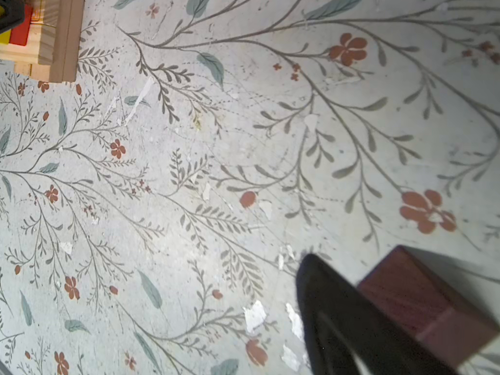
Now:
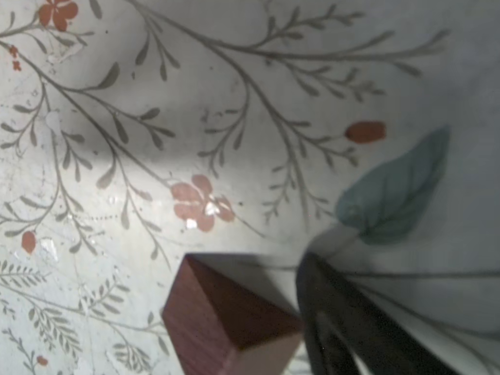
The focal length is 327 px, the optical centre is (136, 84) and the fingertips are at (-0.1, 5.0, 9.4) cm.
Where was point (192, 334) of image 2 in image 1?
[400, 298]
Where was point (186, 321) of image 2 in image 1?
[393, 289]
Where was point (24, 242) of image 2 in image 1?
[242, 198]
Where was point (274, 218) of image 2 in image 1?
[493, 239]
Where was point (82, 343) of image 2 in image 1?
[265, 290]
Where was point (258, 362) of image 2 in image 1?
[460, 332]
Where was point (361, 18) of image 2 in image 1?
out of view
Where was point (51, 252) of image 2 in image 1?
[266, 212]
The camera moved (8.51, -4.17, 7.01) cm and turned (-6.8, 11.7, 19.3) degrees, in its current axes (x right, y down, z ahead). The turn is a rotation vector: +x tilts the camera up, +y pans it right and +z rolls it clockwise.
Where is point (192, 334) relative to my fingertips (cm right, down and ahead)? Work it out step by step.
In image 1: (400, 298)
Lens distortion: small
With the camera's turn undone = (400, 298) rotated by (6.8, -11.7, -19.3) degrees = (334, 153)
Parallax in y = 153 - 334 = -181 px
Pixels from centre = 153 - 84 = 69 px
Depth = (focal length * move down - pixels from centre * move ahead) / parallax = (327 * (-4.17) - 69 * 7.01) / (-181) = (-1363.59 - 483.69) / (-181) = -1847.28 / (-181) = 10.2 cm
Right of the camera ≈ 1.8 cm
Down from the camera ≈ 7.3 cm
Offset = (right, down, depth) - fingertips = (1.8, 7.3, 10.2) - (-0.1, 5.0, 9.4) = (1.9, 2.3, 0.8) cm
Is that point where the fingertips would close? no
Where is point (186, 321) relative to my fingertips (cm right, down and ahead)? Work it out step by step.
In image 1: (393, 289)
Lens distortion: small
With the camera's turn undone = (393, 289) rotated by (6.8, -11.7, -19.3) degrees = (327, 149)
Parallax in y = 149 - 321 = -172 px
Pixels from centre = 149 - 84 = 65 px
Depth = (focal length * move down - pixels from centre * move ahead) / parallax = (327 * (-4.17) - 65 * 7.01) / (-172) = (-1363.59 - 455.65) / (-172) = -1819.24 / (-172) = 10.6 cm
Right of the camera ≈ 1.6 cm
Down from the camera ≈ 7.2 cm
Offset = (right, down, depth) - fingertips = (1.6, 7.2, 10.6) - (-0.1, 5.0, 9.4) = (1.7, 2.2, 1.2) cm
Is that point where the fingertips would close? no
